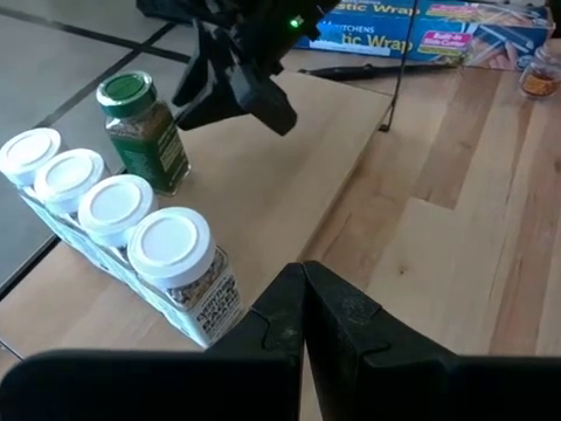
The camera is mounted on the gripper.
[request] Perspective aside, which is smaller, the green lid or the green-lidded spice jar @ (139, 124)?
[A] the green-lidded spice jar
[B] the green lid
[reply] B
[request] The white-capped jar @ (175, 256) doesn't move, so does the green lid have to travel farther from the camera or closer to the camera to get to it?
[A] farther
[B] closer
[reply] B
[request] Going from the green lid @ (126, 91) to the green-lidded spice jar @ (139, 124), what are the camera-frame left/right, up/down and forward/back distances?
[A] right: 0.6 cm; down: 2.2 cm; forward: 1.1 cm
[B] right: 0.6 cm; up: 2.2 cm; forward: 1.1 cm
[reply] A
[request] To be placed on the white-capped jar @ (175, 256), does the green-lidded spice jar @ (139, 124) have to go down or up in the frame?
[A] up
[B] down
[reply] B
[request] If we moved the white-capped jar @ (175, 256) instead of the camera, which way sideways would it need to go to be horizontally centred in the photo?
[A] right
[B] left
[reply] A
